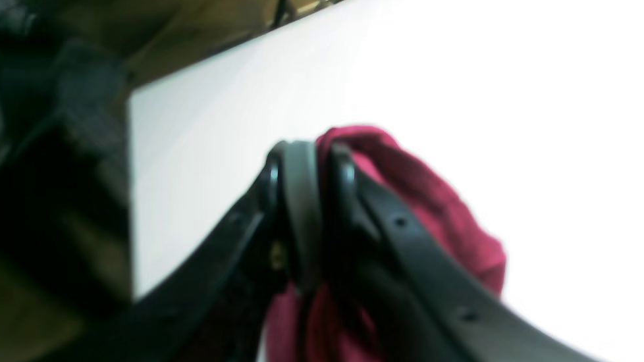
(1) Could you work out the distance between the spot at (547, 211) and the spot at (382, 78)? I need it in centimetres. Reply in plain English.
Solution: Measured point to point, the spot at (547, 211) and the spot at (382, 78) are 21 cm apart.
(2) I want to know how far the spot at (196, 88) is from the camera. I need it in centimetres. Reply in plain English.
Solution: The spot at (196, 88) sits 45 cm from the camera.
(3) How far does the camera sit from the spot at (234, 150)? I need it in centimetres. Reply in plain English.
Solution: Looking through the camera, the spot at (234, 150) is about 37 cm away.
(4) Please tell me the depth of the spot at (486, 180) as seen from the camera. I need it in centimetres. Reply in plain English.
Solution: The distance between the lens and the spot at (486, 180) is 28 cm.
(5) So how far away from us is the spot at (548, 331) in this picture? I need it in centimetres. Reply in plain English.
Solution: From the viewpoint of this photo, the spot at (548, 331) is 21 cm away.
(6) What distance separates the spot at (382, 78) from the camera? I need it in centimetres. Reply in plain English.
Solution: From the look of it, the spot at (382, 78) is 38 cm from the camera.
